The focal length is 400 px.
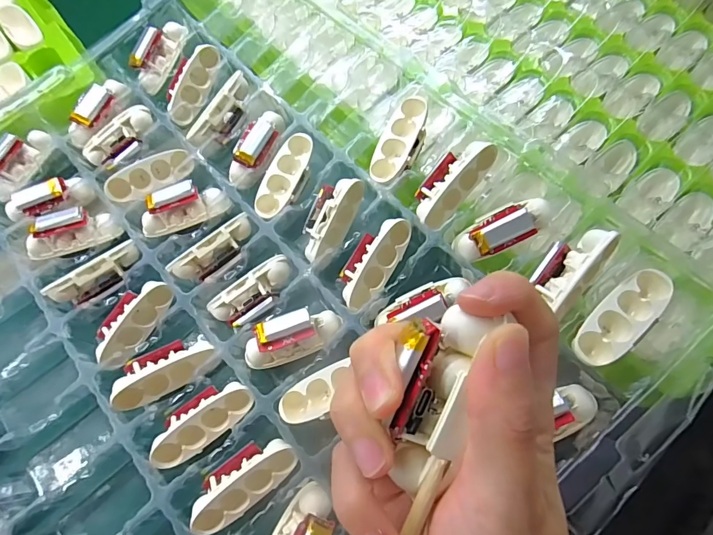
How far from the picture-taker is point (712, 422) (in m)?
0.931

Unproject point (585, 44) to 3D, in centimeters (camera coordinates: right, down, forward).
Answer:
(20.5, -20.0, 36.3)

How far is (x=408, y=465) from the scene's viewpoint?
124 millimetres

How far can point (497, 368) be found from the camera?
0.107m

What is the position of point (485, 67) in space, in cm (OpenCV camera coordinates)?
(11.4, -17.6, 35.6)

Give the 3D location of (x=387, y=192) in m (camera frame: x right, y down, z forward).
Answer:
(0.020, -0.047, 0.257)

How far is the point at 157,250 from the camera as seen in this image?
0.278 metres

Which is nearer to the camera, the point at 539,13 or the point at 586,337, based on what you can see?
the point at 586,337

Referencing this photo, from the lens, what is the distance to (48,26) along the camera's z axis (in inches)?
15.41

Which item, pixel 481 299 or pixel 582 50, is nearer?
pixel 481 299

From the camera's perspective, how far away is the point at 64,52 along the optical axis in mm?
382

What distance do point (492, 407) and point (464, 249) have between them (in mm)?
155

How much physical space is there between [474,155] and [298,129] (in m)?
0.125

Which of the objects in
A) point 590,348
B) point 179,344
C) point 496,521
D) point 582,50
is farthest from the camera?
point 582,50

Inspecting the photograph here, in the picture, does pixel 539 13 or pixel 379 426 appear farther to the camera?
pixel 539 13

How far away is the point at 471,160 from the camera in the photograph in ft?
0.817

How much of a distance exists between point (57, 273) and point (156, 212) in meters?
0.080

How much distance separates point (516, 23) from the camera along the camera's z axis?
0.377 metres

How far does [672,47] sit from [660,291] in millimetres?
275

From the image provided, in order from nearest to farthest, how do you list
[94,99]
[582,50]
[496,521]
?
1. [496,521]
2. [94,99]
3. [582,50]

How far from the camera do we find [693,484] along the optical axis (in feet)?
2.656

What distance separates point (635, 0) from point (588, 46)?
80mm

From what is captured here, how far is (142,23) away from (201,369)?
293 millimetres
